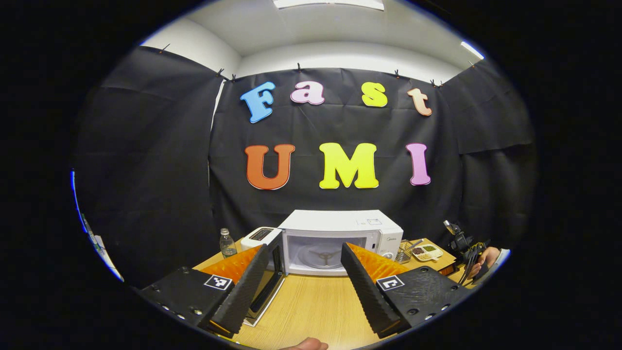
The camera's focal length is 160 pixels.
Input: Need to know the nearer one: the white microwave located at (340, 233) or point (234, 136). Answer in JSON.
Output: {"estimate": "white microwave located at (340, 233)"}
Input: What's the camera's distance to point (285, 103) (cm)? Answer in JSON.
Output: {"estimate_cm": 85.5}
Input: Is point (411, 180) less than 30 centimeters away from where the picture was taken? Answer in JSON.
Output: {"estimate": false}
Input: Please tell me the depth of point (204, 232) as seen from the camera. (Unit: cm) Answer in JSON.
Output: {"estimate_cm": 78.6}
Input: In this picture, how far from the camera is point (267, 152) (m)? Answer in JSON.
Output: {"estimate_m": 0.865}
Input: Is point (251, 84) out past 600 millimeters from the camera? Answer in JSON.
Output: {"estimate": true}
